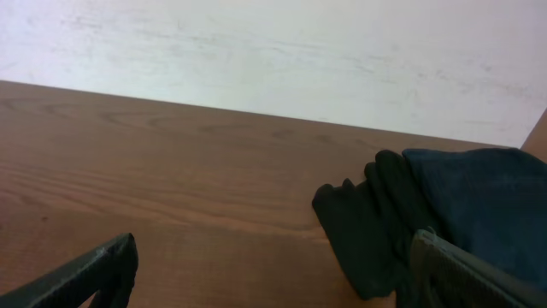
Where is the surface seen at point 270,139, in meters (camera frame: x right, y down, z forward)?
(-0.001, -0.024, 0.520)

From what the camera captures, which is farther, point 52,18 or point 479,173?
point 52,18

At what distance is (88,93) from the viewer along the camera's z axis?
610 millimetres

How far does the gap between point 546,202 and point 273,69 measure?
45.8 centimetres

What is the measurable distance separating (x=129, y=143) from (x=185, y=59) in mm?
217

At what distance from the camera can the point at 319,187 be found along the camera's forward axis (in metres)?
0.410

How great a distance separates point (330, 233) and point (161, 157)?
27.5cm

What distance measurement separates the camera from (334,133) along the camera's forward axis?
579 millimetres

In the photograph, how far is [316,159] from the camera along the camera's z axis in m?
0.481

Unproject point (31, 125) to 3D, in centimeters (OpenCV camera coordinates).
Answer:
(-40.5, -4.6, 46.4)

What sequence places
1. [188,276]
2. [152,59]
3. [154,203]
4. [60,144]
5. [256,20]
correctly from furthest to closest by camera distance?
1. [152,59]
2. [256,20]
3. [60,144]
4. [154,203]
5. [188,276]

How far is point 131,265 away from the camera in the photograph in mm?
92

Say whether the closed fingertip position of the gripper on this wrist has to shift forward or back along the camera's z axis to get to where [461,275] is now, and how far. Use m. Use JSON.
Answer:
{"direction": "back", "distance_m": 0.024}

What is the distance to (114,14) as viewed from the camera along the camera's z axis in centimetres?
53.3

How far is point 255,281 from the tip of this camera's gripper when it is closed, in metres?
0.197

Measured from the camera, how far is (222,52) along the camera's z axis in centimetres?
55.5

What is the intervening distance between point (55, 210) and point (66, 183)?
0.052 metres

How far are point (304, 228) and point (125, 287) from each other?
0.885 ft

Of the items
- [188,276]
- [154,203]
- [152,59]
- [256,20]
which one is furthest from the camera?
[152,59]

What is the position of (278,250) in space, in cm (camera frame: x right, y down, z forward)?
(0.8, 10.7, 30.4)

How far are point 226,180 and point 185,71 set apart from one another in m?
0.299

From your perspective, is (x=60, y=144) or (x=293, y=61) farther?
(x=293, y=61)

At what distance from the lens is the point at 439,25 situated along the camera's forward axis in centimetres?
50.6

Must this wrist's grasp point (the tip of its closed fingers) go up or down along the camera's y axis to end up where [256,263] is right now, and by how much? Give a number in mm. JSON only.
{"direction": "down", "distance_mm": 80}

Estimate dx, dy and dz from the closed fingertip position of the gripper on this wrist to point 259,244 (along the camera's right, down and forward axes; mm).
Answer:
(-13, 67, 214)

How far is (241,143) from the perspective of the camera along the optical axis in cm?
49.8

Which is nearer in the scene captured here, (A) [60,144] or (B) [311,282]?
(B) [311,282]
